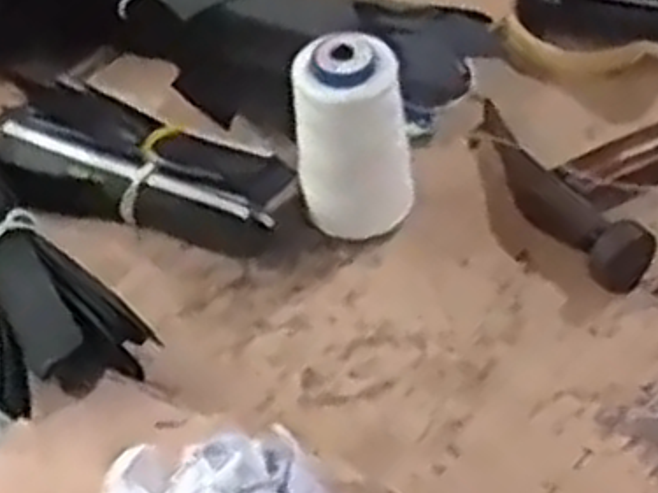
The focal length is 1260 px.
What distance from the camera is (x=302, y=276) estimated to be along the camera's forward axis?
2.038 feet

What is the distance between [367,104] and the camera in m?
0.58

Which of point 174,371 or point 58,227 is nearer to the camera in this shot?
point 174,371

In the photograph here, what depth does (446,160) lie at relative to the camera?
0.66 metres

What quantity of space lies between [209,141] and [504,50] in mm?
172

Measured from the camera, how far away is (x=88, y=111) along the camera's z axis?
69.0 cm

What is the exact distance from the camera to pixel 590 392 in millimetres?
558

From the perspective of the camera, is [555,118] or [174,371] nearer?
[174,371]

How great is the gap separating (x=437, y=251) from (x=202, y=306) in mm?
118

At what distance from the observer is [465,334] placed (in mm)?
589

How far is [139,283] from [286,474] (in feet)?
0.59

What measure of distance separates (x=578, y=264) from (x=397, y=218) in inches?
3.58

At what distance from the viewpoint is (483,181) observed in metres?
0.64

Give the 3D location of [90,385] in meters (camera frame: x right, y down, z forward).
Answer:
(-0.105, 0.061, 0.559)

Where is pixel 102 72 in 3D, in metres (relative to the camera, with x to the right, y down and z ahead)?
(-0.131, -0.101, 0.726)

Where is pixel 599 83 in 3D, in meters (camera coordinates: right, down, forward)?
(0.148, -0.089, 0.684)

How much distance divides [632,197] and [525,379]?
113mm

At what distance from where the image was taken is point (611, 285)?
58.7 centimetres

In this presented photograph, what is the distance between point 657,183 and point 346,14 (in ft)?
0.62

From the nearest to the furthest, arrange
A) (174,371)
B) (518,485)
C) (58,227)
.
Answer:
1. (518,485)
2. (174,371)
3. (58,227)

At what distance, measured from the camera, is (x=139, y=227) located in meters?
0.66

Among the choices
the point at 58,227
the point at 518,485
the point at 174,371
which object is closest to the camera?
the point at 518,485
